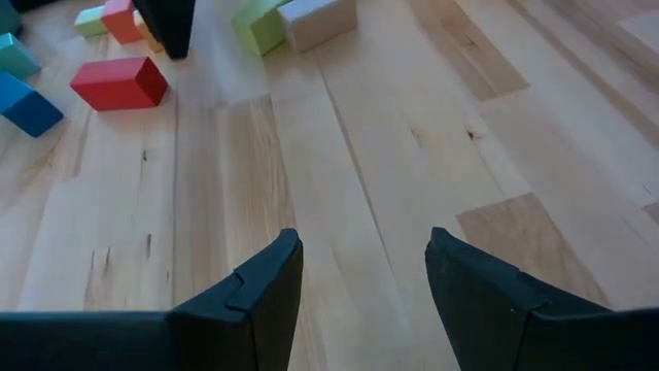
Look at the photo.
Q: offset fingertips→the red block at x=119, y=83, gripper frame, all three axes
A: 7.0 inches left, 1.7 inches up, 6.9 inches forward.
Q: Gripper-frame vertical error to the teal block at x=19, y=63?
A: 2.4 inches up.
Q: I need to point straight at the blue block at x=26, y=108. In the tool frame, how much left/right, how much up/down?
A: 10.2 inches left, 1.0 inches up.
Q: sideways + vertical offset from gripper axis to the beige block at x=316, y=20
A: 0.9 inches left, 3.6 inches up.
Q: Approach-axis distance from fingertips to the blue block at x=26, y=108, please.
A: 7.0 inches.
